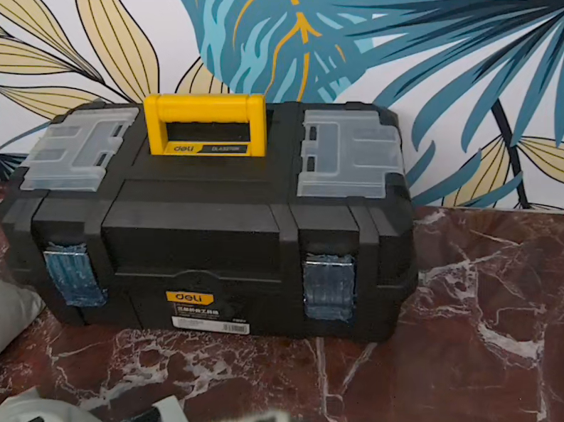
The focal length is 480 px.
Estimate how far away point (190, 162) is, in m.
0.49
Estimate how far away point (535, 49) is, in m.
0.55
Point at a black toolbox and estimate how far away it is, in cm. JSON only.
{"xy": [165, 229], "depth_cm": 44.3}
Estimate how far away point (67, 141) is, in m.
0.52
